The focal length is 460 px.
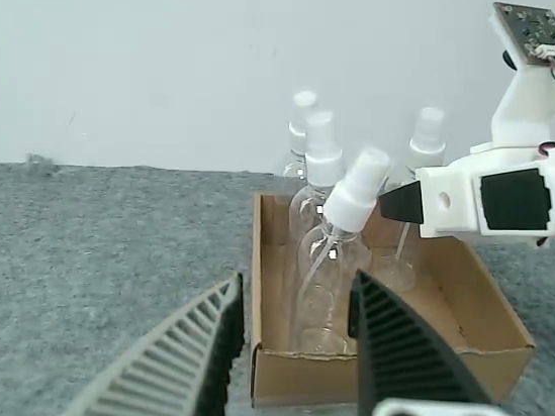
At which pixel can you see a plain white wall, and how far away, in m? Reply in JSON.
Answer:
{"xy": [151, 44], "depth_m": 0.445}

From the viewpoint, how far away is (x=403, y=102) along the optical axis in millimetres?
482

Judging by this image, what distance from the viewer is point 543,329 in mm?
320

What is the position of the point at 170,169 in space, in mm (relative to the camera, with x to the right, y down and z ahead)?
(-121, -44, 520)

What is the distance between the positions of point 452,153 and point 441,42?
131mm

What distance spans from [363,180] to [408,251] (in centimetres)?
18.4

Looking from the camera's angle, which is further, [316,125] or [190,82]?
[190,82]

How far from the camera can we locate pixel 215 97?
475mm

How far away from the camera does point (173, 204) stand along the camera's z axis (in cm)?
45.4

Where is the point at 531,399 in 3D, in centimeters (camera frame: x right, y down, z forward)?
(15.6, 11.8, 27.6)

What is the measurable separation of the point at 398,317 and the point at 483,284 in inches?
9.26

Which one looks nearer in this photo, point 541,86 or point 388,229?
point 541,86

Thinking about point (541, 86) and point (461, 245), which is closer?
point (541, 86)

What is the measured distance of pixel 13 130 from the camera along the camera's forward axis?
1.615 ft

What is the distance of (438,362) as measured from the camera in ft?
0.30

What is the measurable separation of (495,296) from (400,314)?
8.75 inches

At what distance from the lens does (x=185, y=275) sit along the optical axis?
0.37m

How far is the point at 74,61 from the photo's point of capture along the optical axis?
45.3 centimetres
